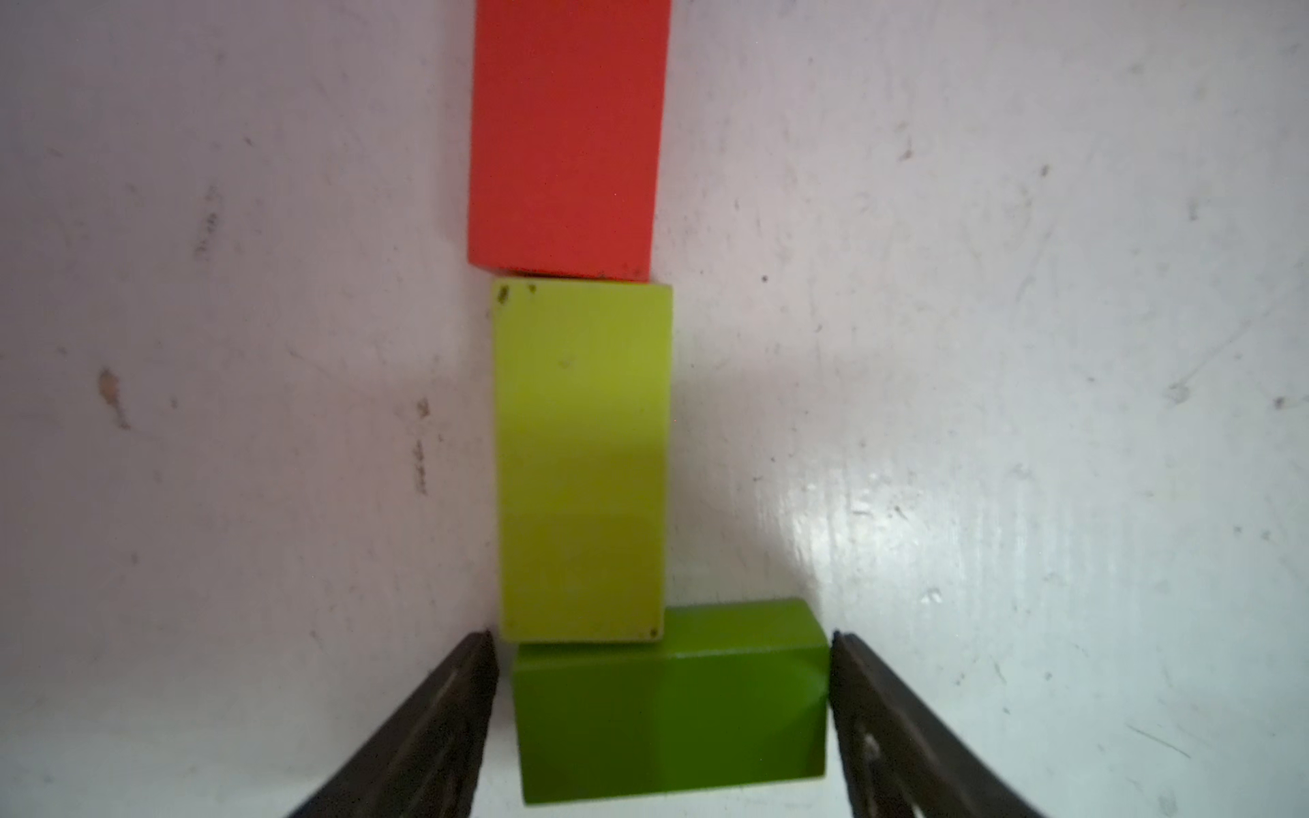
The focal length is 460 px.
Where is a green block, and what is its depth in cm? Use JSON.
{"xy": [693, 711], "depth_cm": 8.5}
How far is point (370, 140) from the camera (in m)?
0.081
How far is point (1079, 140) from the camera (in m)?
0.088
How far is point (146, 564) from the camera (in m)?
0.089
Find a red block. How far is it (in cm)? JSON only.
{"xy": [570, 61], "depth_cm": 6.9}
